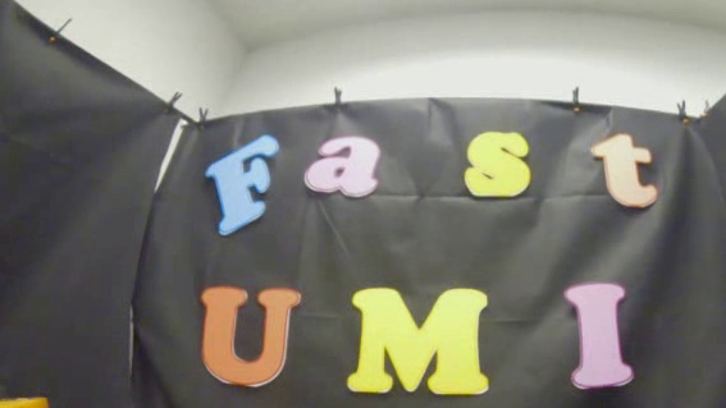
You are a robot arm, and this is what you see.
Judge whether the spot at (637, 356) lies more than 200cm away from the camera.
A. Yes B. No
B.
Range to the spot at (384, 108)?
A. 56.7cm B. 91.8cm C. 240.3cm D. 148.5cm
D.
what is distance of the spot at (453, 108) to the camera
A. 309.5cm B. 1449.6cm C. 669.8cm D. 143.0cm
D.
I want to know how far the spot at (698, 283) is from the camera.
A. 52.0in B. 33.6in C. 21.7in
B.
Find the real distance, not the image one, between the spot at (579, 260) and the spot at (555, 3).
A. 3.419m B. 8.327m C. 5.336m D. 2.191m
D.
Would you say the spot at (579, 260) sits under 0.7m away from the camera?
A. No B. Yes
A.
